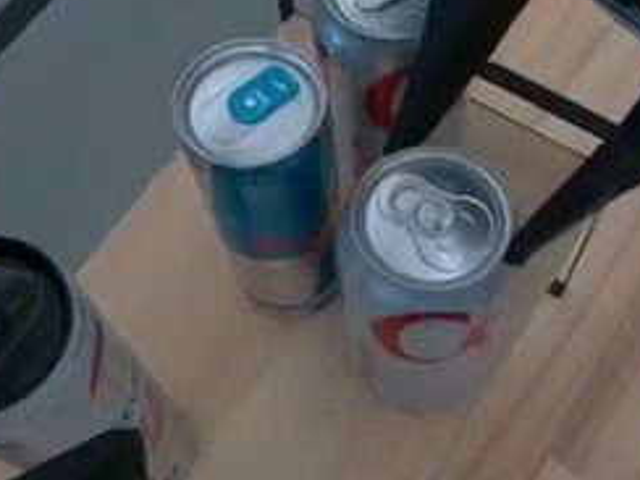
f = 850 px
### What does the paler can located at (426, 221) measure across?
5.7 centimetres

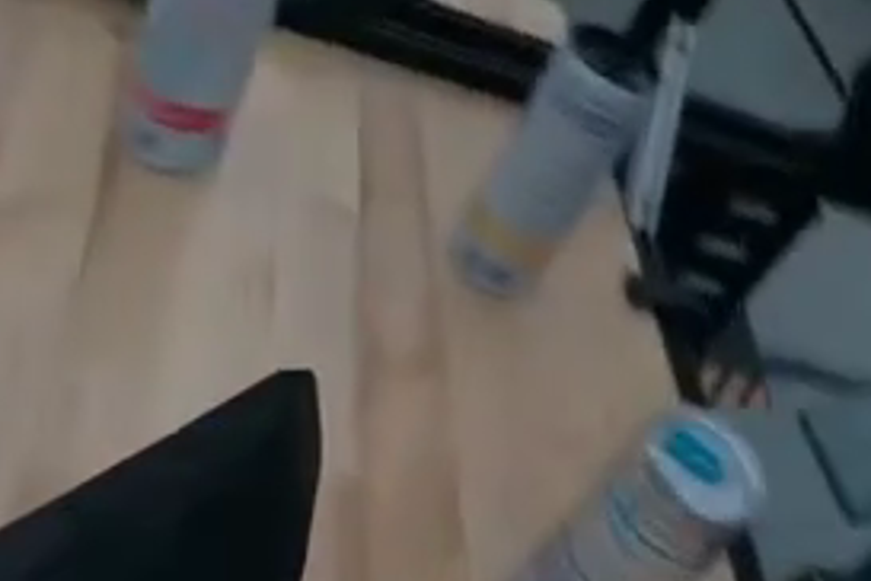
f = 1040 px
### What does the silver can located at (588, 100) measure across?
5.5 centimetres

